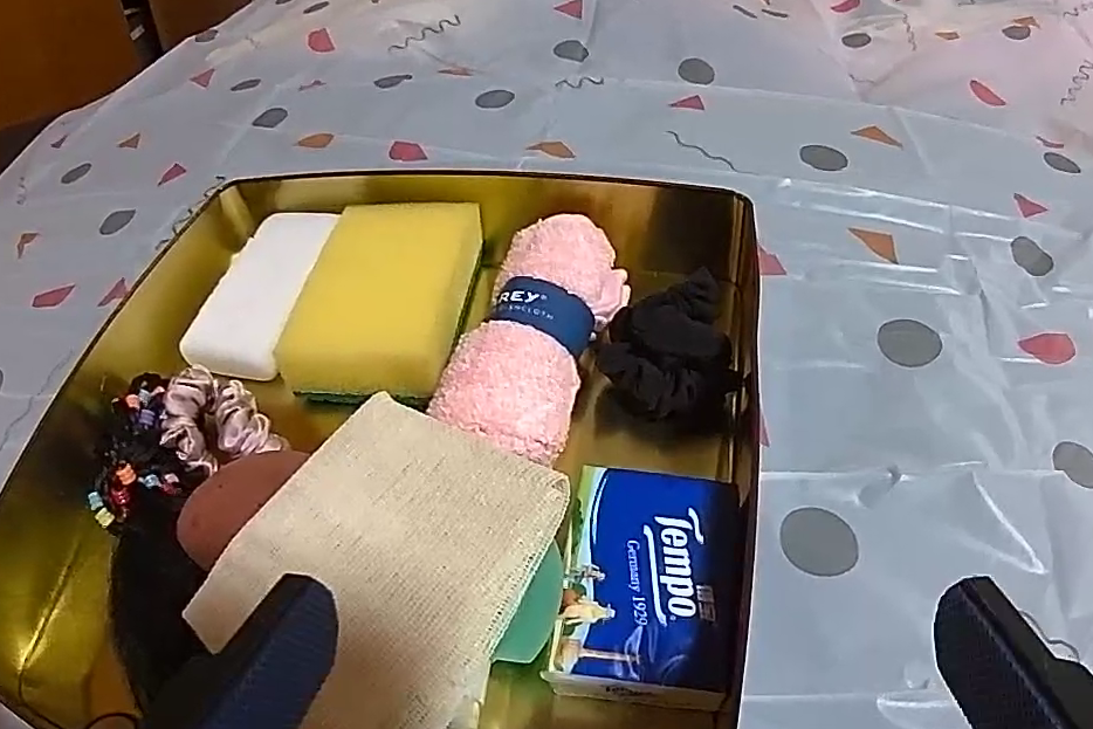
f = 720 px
Question: If depth keying removed only the more distant of the white block near (252, 295) and the blue Tempo tissue pack, would the blue Tempo tissue pack disappear from the picture?
Answer: no

Question: If a pointer landed on the blue Tempo tissue pack when it was meant for the yellow sponge, which direction would correct it, left or right?
Answer: left

Question: Using pixel coordinates with the origin at the top-left corner, does the blue Tempo tissue pack have a smaller x value than the white block near (252, 295)?
Answer: no

Question: Which side edge, right or left, would the gold tin tray near (56, 570) leave the frame through if it took the shortest horizontal path out?
Answer: left

